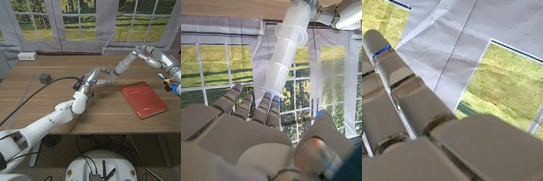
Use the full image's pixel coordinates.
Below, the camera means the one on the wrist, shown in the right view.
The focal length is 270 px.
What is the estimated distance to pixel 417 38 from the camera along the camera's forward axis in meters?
0.525

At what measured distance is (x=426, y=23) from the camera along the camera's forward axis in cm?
52.0

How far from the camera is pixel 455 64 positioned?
52.0 cm

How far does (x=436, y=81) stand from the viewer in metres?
0.528

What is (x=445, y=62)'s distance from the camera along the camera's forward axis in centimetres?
52.3

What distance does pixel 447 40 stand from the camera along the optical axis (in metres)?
0.519

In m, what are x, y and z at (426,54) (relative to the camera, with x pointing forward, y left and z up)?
(0.527, 0.050, 0.062)

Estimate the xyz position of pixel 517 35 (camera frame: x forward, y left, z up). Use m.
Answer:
(0.504, -0.092, 0.081)

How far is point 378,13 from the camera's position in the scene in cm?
53.1

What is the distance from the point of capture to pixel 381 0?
0.526 m

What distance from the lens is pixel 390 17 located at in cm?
52.7
